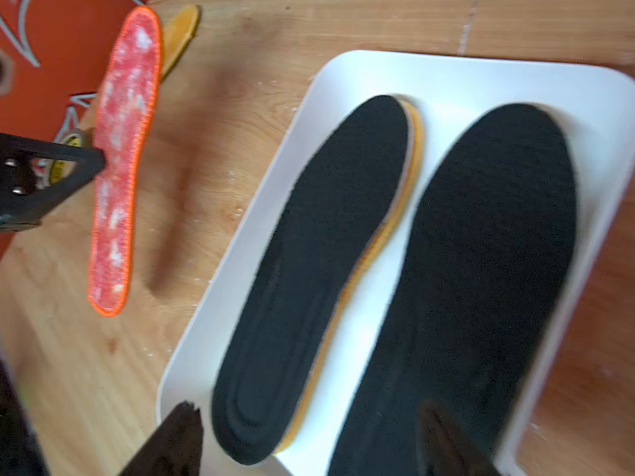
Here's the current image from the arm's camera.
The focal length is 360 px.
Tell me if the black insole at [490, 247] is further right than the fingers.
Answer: Yes.
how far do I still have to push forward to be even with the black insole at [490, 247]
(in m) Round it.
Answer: 0.09 m.
